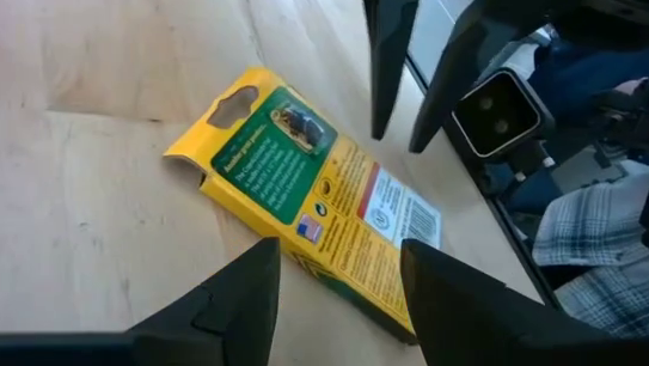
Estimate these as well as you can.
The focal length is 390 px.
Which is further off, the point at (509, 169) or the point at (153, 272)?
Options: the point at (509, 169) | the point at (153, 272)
the point at (509, 169)
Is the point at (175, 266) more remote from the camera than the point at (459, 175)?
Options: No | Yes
No
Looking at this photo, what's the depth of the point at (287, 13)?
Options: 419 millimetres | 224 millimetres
224 millimetres
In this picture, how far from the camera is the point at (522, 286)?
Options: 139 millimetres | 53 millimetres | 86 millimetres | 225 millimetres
225 millimetres
